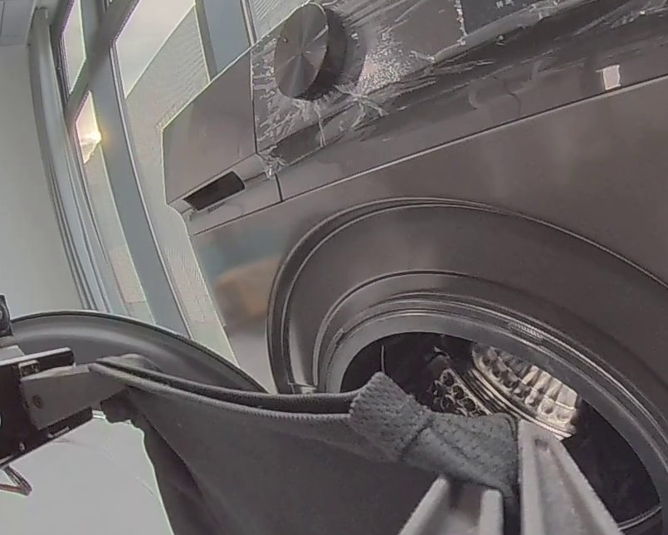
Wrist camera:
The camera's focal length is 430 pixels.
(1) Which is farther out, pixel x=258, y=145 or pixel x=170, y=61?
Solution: pixel x=170, y=61
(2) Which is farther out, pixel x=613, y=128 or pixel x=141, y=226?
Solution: pixel x=141, y=226
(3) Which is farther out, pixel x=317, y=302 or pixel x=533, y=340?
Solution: pixel x=317, y=302
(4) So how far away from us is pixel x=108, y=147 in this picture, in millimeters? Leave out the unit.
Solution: 2578
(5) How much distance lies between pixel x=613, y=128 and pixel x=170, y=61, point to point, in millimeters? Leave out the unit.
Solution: 2040
